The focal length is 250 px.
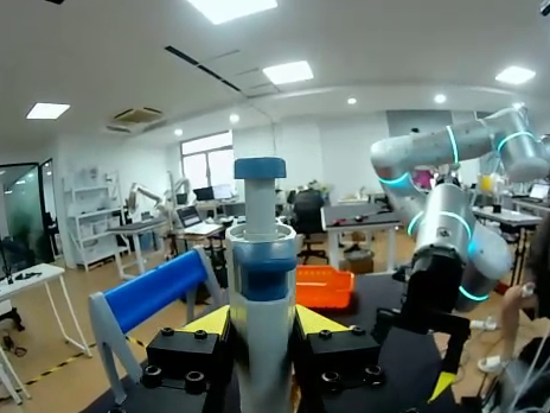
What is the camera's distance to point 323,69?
3.096m

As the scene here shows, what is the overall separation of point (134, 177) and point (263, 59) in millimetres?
4041

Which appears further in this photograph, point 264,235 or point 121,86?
point 121,86

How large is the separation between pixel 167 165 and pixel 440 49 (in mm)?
6478

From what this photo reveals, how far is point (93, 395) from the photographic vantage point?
3.022 ft

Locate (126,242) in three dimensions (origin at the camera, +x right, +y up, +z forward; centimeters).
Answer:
(-305.3, -73.2, 450.6)

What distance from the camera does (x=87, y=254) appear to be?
353.6 centimetres

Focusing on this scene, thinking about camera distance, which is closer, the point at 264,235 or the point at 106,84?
the point at 264,235

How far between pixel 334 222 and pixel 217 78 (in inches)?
96.99

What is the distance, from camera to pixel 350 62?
9.371 ft

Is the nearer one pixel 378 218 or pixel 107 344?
pixel 107 344

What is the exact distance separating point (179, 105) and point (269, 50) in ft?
6.629

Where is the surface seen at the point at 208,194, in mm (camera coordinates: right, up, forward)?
(-1676, 317, 6177)

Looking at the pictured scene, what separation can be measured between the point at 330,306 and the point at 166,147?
6.612 meters

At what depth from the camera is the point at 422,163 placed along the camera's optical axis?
0.576 metres

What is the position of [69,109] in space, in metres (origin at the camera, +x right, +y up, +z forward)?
(-2.973, 1.459, 2.562)

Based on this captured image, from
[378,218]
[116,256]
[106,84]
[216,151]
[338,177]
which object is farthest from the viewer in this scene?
[216,151]

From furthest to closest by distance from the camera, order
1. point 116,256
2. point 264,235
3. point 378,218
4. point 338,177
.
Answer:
point 338,177 > point 116,256 > point 378,218 > point 264,235

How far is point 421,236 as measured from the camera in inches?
13.67

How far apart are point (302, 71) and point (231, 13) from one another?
163.1cm

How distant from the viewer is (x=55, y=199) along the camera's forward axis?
3.460 metres

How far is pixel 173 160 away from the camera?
247.70 inches

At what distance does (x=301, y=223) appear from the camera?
3371 mm
